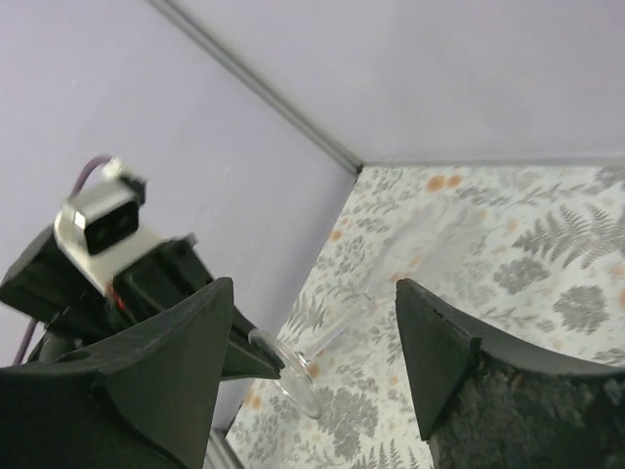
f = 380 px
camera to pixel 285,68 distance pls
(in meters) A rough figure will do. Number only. 0.73
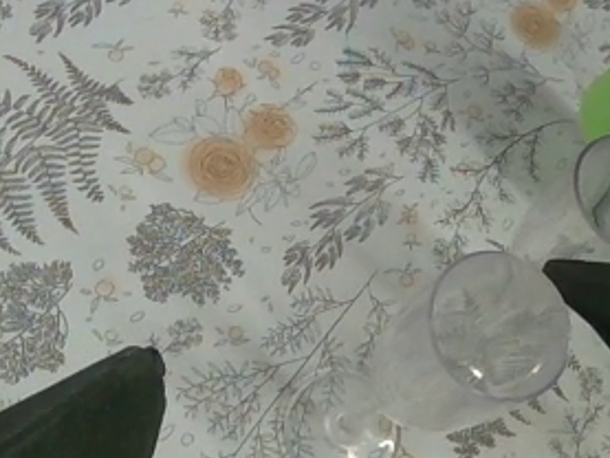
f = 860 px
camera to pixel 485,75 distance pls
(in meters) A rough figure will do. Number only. 0.59
